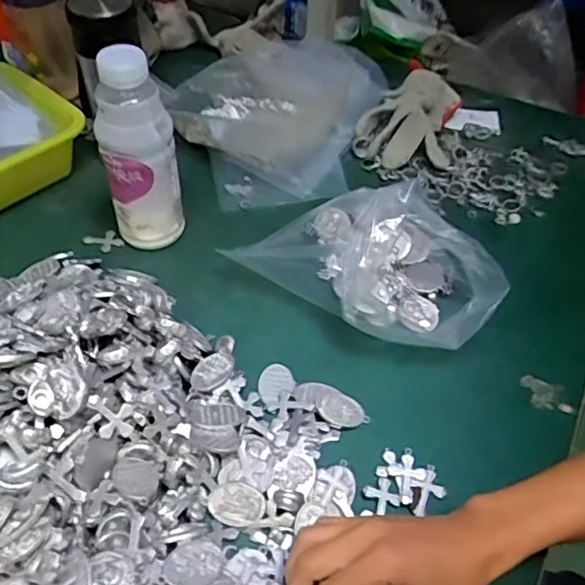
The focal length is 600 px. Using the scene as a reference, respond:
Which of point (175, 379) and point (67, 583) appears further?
point (175, 379)

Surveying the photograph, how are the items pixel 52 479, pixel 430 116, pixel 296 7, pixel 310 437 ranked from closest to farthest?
pixel 52 479
pixel 310 437
pixel 430 116
pixel 296 7

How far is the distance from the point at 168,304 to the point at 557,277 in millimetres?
396

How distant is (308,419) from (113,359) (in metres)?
0.159

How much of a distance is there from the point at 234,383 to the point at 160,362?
6.4 cm

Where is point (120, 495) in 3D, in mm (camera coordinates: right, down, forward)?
(-116, 137, 403)

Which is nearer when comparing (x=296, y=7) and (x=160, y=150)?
(x=160, y=150)

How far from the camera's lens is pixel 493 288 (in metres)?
0.542

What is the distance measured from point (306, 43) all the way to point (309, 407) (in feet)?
1.871

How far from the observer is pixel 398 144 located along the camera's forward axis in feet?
2.369

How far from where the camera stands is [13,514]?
1.222 ft

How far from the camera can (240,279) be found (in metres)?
0.589

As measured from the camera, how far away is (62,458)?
1.352 feet

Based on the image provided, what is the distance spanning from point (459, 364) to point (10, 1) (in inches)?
25.15

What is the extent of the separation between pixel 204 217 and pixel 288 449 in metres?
0.294

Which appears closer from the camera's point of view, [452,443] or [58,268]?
[452,443]

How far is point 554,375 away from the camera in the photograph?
52.5 centimetres

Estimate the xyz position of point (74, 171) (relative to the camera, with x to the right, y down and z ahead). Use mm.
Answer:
(-249, -138, 684)

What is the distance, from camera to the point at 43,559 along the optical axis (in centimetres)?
35.8

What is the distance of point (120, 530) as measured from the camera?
1.295 feet

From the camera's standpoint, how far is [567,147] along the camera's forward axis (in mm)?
753

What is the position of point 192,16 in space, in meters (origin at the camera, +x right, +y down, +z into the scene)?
(-0.148, -0.408, 0.884)

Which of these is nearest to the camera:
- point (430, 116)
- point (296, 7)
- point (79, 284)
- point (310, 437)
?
point (310, 437)
